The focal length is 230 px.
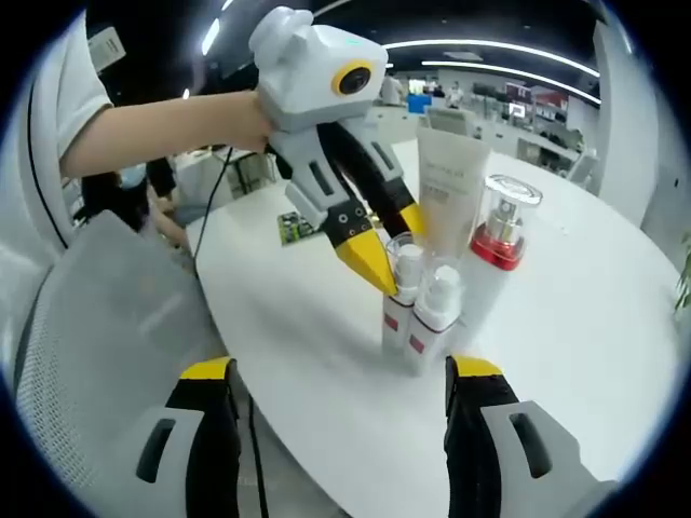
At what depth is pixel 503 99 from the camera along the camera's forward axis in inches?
113.14

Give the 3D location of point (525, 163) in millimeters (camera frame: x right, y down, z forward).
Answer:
(798, -420, 687)

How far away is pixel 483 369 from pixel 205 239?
0.52m

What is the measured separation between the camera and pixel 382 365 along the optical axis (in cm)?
20.5

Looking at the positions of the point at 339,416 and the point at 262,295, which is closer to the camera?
the point at 339,416

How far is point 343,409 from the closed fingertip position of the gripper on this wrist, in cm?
9.2

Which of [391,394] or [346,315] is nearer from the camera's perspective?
[391,394]

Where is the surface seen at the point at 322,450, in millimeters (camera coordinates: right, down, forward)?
(-16, 162, 144)

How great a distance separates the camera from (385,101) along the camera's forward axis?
144.09 inches

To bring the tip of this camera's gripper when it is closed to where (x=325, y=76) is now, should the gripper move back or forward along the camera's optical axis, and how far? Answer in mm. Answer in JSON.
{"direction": "back", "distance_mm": 33}

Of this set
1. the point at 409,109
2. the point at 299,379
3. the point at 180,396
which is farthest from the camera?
the point at 409,109

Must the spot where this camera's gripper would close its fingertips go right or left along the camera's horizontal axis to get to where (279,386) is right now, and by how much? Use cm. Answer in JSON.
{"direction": "left", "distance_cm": 7.3}

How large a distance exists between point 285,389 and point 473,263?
0.20 meters

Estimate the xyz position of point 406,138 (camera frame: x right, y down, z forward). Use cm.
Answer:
(76.4, -142.4, 233.9)

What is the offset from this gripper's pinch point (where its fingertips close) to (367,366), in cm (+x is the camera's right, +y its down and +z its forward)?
(1.4, 4.8, 7.8)

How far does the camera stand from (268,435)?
163 millimetres

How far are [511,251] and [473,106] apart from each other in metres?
5.49

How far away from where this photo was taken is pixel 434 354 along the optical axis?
0.17m

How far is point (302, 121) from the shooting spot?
0.12 metres

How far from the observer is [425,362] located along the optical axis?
0.557 feet

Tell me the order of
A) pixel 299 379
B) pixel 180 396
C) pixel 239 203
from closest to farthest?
1. pixel 180 396
2. pixel 299 379
3. pixel 239 203

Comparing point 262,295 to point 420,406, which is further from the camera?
point 262,295

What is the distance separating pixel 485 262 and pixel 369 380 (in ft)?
0.48

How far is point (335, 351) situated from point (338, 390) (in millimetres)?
44

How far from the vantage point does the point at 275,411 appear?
0.17 metres

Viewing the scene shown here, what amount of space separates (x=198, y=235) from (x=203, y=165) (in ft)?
4.63

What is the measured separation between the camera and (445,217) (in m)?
0.16
